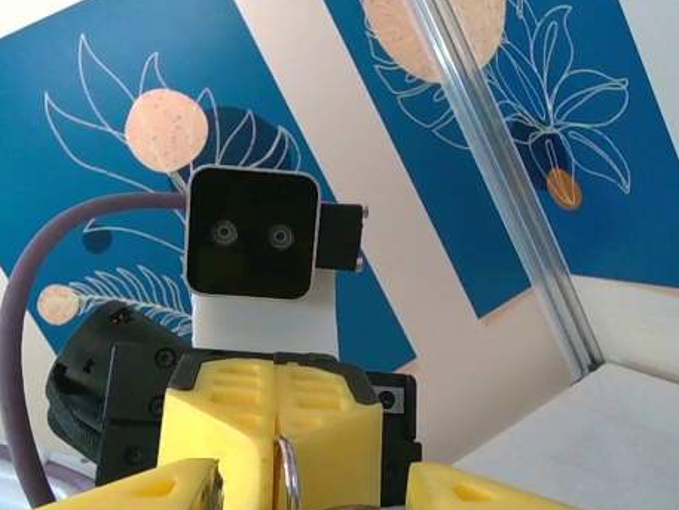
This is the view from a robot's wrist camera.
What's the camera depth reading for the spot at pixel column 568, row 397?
0.814 m.
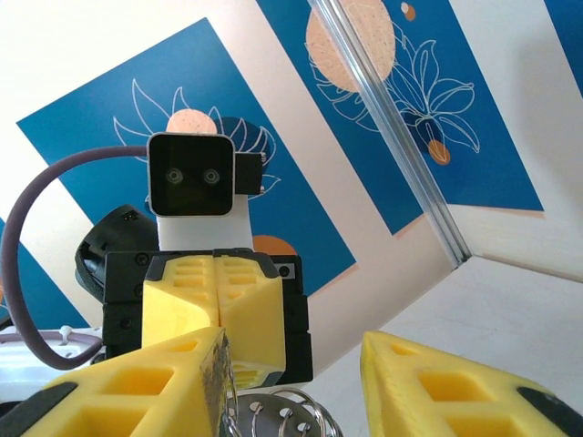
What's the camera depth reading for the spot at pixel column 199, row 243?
0.197 m.
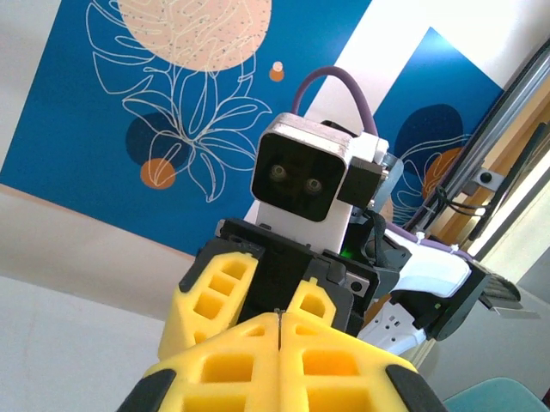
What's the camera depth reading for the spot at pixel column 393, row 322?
0.474 m.
